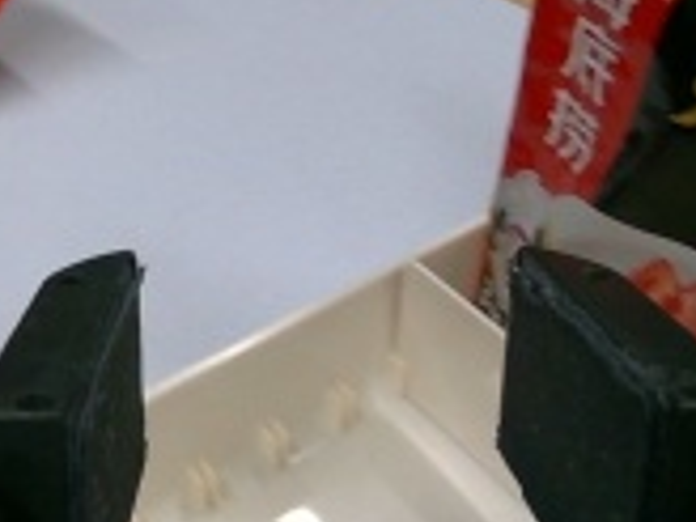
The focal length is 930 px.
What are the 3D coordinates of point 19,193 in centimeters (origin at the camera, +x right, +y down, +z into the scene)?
(-13.6, -2.8, 36.9)

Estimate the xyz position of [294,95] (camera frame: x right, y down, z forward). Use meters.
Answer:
(-0.026, -0.077, 0.430)

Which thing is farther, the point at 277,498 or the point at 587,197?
the point at 277,498

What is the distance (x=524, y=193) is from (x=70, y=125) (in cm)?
22.8

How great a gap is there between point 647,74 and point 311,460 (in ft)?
0.476

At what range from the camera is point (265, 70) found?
44.5 centimetres

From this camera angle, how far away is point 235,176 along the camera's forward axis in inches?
15.15

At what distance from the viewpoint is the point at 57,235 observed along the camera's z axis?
35.2cm

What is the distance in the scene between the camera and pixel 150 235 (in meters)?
0.356

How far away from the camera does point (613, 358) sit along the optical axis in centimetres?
8.1

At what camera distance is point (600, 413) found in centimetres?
8.3

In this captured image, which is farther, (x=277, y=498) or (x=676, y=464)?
(x=277, y=498)

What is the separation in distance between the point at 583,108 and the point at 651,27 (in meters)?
0.031

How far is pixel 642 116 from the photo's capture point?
21.8 cm

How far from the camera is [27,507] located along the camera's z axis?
0.067m

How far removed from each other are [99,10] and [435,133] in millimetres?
198

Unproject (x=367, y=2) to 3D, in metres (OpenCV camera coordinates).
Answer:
(0.009, -0.139, 0.497)

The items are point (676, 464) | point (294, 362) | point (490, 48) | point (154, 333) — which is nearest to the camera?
point (676, 464)

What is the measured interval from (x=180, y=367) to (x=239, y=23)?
231 mm

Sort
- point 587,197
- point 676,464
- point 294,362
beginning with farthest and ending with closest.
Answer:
1. point 294,362
2. point 587,197
3. point 676,464

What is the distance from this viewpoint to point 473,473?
281 mm

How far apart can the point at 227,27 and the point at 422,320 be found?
256 millimetres

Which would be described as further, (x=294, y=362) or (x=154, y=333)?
(x=154, y=333)
